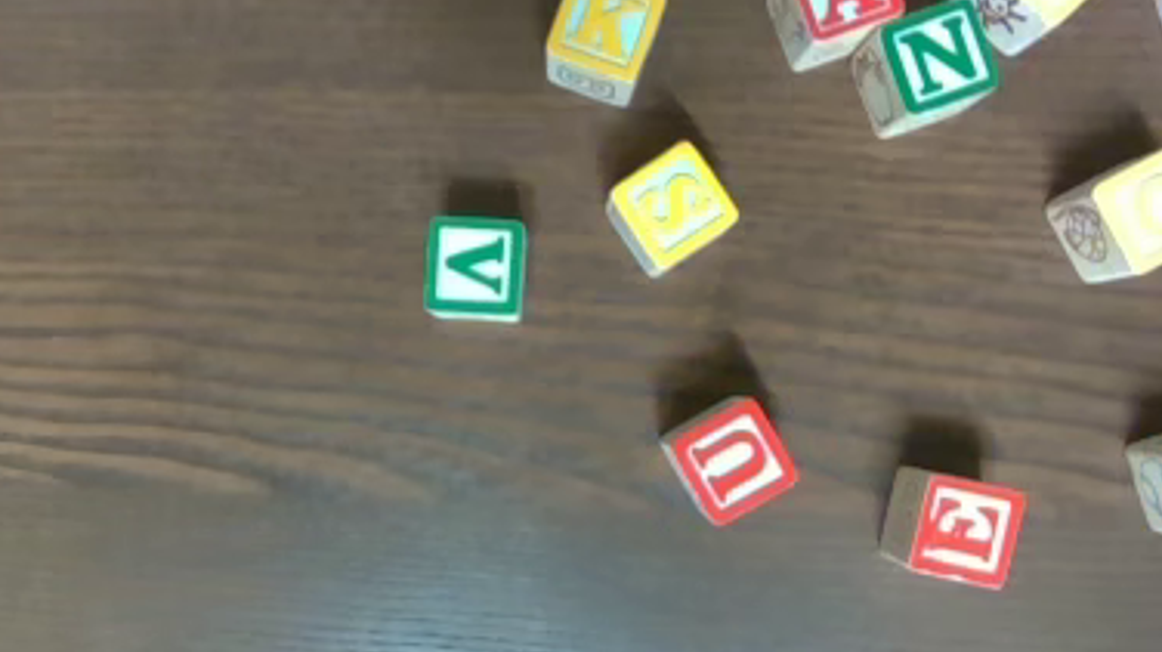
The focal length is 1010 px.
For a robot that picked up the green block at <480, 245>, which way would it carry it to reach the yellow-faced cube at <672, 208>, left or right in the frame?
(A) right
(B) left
(A)
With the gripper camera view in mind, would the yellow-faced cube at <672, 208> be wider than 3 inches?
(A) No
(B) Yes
(A)
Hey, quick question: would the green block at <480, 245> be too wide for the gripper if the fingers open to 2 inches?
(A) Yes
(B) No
(B)
